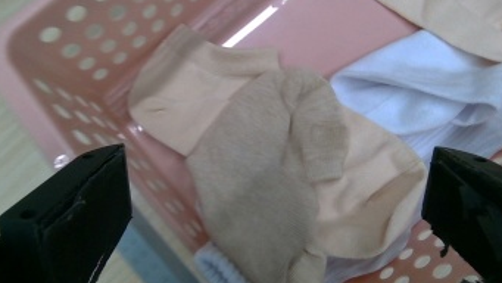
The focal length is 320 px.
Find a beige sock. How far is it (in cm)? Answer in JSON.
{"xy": [271, 146], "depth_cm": 17.7}
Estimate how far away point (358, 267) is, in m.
0.179
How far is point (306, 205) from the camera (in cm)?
15.9
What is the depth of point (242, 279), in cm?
12.8
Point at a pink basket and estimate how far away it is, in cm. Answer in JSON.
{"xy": [71, 49], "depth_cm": 15.8}
